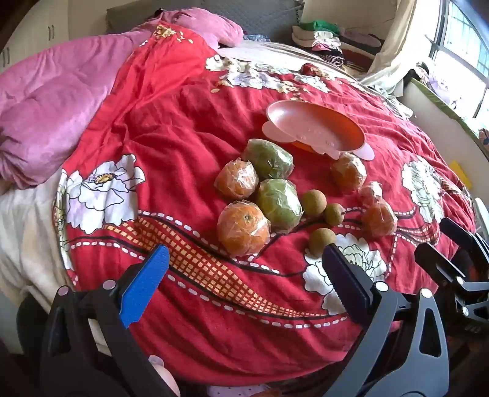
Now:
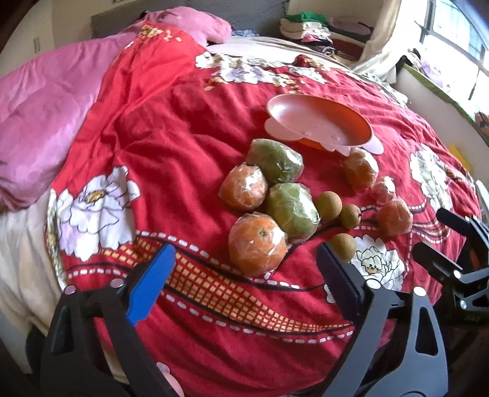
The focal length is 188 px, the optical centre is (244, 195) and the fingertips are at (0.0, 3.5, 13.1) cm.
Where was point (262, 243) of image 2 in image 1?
[245, 224]
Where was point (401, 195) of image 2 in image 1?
[389, 200]
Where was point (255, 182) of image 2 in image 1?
[246, 175]
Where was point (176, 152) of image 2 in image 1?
[179, 145]
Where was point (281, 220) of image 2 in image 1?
[266, 209]
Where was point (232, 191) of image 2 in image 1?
[225, 181]
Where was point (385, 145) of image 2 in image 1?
[377, 153]
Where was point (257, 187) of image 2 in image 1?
[248, 179]
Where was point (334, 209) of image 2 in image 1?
[318, 206]
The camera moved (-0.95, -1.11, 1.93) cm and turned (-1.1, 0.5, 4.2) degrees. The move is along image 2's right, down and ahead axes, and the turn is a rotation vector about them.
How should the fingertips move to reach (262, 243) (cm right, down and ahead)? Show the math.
In image 1: (245, 224)
Lens distortion: small
With the camera's turn undone = (245, 224) rotated by (1.1, -0.5, -4.2) degrees = (245, 220)
Disparity in y = 220 − 243 = -23 px
Pixels from centre = 220 − 195 = 25 px
Depth = (focal length × move down − pixels from centre × move ahead) ÷ disparity = (188 × (-1.11) − 25 × 1.93) ÷ (-23) = (-208.68 − 48.25) ÷ (-23) = -256.93 ÷ (-23) = 11.2 cm
Right of the camera = (x − centre x) × depth ÷ focal length = (262 − 244) × 11.2 ÷ 188 = 1.1 cm
Down from the camera = (y − centre y) × depth ÷ focal length = (243 − 195) × 11.2 ÷ 188 = 2.9 cm
From the fingertips = (right, down, depth) − fingertips = (1.1, 2.9, 11.2) − (0.0, 3.5, 13.1) = (1.1, -0.6, -1.9) cm
If I closed now, would that point be between the fingertips? maybe
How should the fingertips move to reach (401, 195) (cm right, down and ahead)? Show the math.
In image 1: (389, 200)
Lens distortion: too large to triangulate
Estimated depth ≈ 17.6 cm
Right of the camera ≈ 19.8 cm
Down from the camera ≈ 0.0 cm
From the fingertips = (right, down, depth) − fingertips = (19.8, 0.0, 17.6) − (0.0, 3.5, 13.1) = (19.8, -3.5, 4.5) cm
If I closed now, would that point be between the fingertips? no
